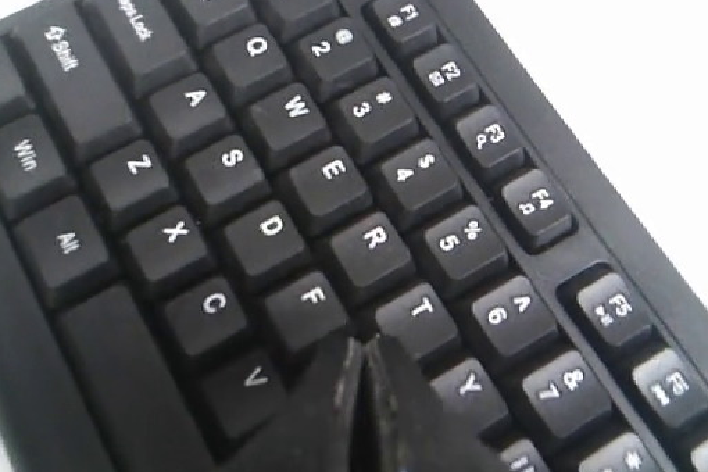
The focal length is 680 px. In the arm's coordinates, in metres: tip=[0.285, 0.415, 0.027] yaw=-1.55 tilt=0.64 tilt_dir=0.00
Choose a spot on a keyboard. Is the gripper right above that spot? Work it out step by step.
Keyboard: at (265, 139)
Where the gripper would land: (356, 422)
Gap right in the picture ≈ -0.022 m
Gap up in the picture ≈ 0.061 m
Picture right, in the arm's axes = (cos(yaw), sin(yaw)) = (cos(-1.55), sin(-1.55)) = (0.021, -1.000)
Picture up, in the arm's axes = (-sin(yaw), cos(yaw)) = (1.000, 0.021)
Move = gap right · picture right + gap up · picture up = -0.022 · (0.021, -1.000) + 0.061 · (1.000, 0.021) = (0.061, 0.023) m
Target = tip + move = (0.285, 0.415) + (0.061, 0.023) = (0.346, 0.438) m
Distance to move = √(0.061² + 0.023²) = 0.065 m
Lined up (within 0.02 m)? 0.065 ≥ 0.02, so no
